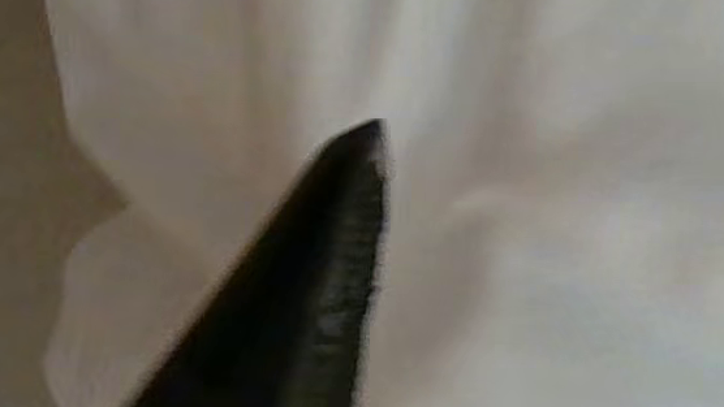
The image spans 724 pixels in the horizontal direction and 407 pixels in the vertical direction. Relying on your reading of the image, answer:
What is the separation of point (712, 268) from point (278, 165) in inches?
3.43

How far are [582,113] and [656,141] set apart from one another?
0.01 m

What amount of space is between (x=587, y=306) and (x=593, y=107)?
0.122 feet

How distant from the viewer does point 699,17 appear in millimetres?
151

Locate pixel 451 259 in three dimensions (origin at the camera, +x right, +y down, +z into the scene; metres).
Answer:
(0.017, 0.010, 0.156)

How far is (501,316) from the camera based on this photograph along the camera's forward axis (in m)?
0.15

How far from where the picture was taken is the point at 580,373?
154 millimetres

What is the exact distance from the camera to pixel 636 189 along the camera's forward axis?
0.494 feet

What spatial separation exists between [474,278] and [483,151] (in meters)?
0.02

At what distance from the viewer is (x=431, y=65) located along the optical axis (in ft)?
0.51

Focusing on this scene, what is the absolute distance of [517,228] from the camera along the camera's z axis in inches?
6.07

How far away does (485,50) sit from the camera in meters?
0.15

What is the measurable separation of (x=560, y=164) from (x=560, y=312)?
2.8cm

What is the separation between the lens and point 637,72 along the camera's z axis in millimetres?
152

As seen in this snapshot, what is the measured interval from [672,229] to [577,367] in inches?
1.23

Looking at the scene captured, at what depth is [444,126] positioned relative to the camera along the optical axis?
15.6cm

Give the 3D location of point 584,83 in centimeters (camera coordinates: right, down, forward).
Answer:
(4.2, -2.2, 15.3)

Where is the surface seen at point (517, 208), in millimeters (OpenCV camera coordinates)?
(29, 1, 154)
